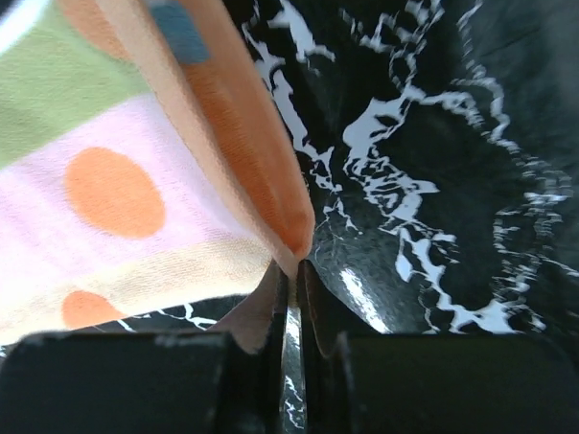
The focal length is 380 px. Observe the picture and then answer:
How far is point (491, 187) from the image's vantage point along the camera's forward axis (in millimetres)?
136

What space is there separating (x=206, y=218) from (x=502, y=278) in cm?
12.9

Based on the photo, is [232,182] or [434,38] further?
[232,182]

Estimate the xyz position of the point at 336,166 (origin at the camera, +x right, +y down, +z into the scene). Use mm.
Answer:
(18, -19, 141)

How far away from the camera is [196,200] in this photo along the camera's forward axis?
0.492 feet

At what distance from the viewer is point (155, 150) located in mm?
141

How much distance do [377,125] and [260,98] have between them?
4.1cm

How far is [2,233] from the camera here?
0.178 m

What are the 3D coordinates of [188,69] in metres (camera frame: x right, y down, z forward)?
(-0.033, -0.048, 0.122)

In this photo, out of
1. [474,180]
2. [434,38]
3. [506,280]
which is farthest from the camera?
[506,280]

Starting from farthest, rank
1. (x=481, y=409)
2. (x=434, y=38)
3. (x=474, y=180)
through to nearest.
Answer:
1. (x=474, y=180)
2. (x=434, y=38)
3. (x=481, y=409)

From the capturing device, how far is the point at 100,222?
0.540 feet

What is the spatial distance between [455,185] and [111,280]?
16.1cm

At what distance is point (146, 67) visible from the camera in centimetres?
12.2

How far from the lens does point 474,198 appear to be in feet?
0.458

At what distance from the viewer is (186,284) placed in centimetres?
17.7

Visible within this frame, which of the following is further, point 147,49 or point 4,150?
point 4,150

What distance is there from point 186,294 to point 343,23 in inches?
5.31

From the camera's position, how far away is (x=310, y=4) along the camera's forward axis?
111 millimetres

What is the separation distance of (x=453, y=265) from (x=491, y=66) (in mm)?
83

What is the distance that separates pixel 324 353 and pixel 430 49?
0.316ft

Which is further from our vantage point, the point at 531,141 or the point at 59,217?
the point at 59,217

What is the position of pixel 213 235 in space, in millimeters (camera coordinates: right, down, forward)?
(-32, 8, 158)
